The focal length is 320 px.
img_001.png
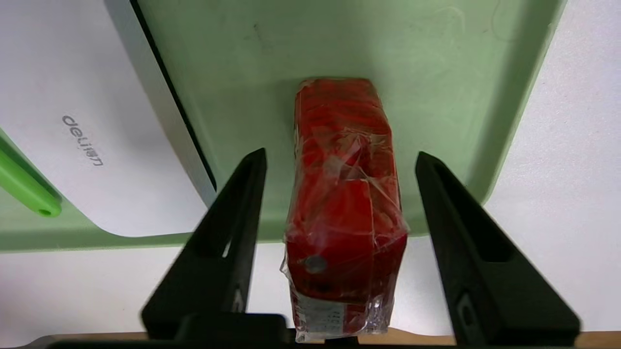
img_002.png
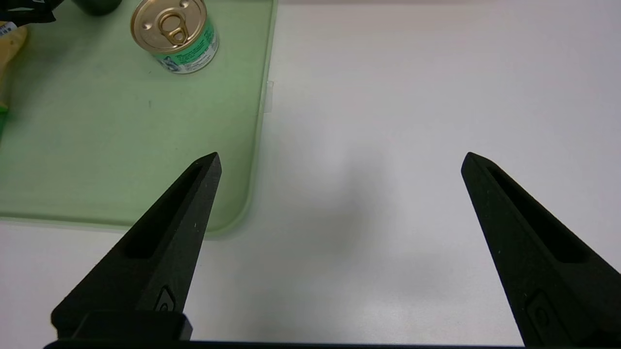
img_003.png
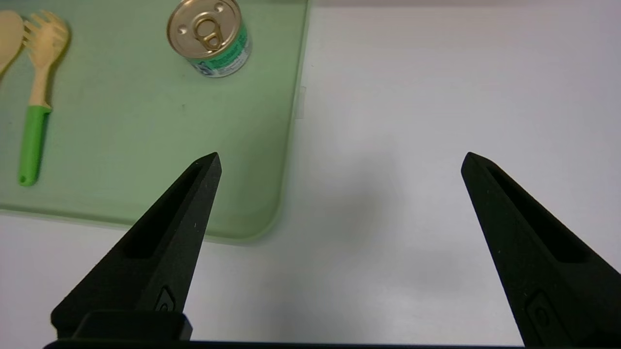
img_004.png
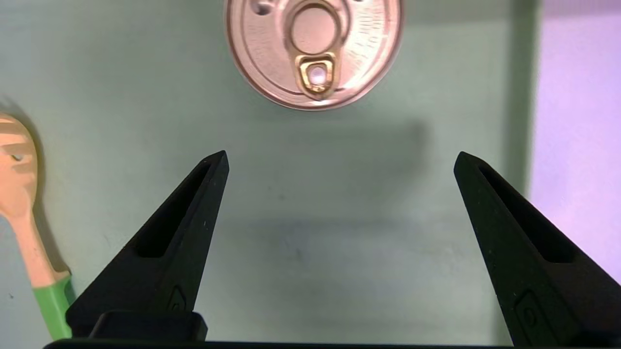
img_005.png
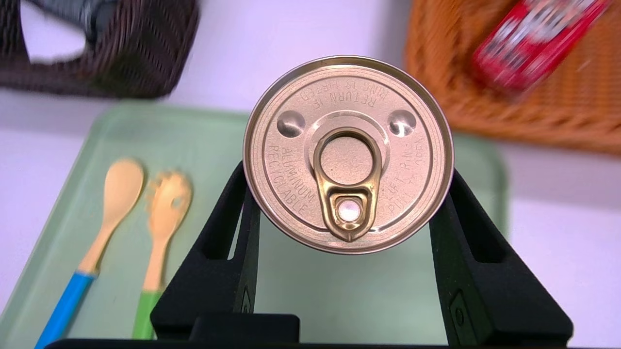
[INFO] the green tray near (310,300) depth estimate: 23.8 centimeters
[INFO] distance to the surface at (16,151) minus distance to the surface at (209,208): 7.5 centimeters
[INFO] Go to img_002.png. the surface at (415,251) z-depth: 24.0 centimeters
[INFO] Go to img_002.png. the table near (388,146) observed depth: 26.7 centimeters
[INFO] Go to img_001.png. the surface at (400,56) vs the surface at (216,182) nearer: The surface at (400,56)
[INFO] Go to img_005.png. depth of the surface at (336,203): 10.3 centimeters
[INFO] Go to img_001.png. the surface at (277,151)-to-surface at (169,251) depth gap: 4.8 centimeters
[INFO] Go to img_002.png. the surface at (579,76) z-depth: 27.8 centimeters
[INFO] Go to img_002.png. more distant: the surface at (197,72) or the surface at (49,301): The surface at (197,72)
